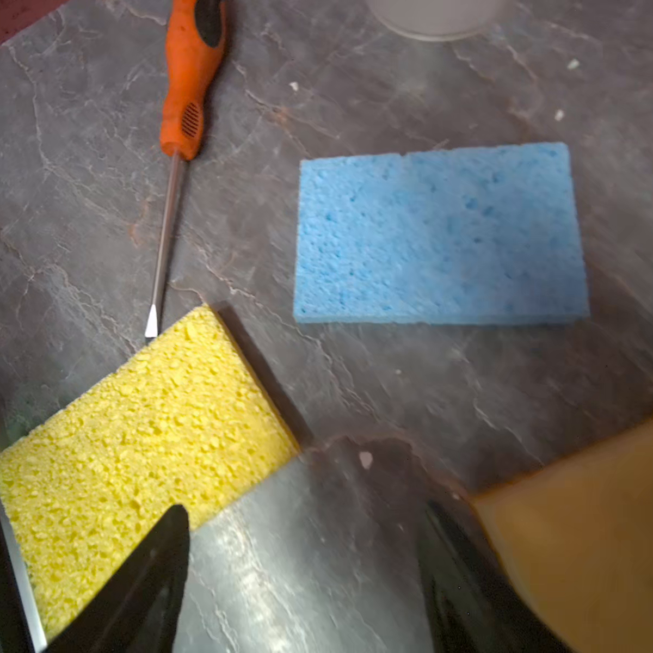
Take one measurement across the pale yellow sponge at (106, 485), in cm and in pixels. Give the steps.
Physical size ≈ 12.0 cm
Edges: (21, 549), (253, 376)
Size in the image = sqrt((253 - 21)^2 + (549 - 376)^2) = 289 px
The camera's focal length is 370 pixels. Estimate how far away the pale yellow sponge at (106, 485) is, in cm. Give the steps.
Distance = focal length * physical size / size in the image = 370 * 12.0 / 289 = 15.4 cm
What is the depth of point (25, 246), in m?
0.21
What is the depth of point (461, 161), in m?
0.17
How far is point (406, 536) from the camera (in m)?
0.15
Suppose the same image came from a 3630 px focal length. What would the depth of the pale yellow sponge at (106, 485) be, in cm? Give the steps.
Distance = focal length * physical size / size in the image = 3630 * 12.0 / 289 = 150.7 cm
